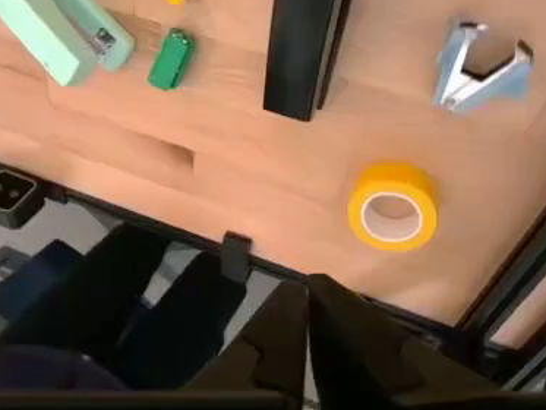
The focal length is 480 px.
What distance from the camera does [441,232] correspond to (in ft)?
1.14

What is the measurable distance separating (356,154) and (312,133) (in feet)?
0.11

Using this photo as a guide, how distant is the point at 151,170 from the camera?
40.3cm

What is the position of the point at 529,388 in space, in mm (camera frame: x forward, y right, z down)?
(379, 203, 146)

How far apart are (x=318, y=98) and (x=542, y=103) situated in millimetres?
126

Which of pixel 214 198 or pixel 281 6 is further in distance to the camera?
pixel 214 198

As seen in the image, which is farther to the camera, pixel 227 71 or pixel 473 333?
pixel 473 333

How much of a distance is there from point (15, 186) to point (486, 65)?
0.40 metres

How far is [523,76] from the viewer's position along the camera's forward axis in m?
0.24

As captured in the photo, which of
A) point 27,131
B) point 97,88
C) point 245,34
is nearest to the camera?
point 245,34

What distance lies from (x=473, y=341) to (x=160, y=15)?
0.34m

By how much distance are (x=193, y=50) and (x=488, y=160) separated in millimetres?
205

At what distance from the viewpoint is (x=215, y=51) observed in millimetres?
318

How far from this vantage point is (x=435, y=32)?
0.27 m

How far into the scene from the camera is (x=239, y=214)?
402 mm

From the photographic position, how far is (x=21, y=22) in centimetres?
29.0

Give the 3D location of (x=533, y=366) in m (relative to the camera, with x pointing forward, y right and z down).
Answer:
(0.370, 0.202, 0.126)

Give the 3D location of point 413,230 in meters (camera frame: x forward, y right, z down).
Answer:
(0.325, 0.095, 0.018)

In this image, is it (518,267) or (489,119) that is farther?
(518,267)

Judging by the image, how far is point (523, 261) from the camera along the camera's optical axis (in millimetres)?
323

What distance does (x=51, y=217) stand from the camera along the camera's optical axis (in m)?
1.30

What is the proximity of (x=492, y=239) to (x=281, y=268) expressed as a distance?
173mm

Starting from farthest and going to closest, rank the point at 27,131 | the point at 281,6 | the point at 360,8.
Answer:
1. the point at 27,131
2. the point at 360,8
3. the point at 281,6
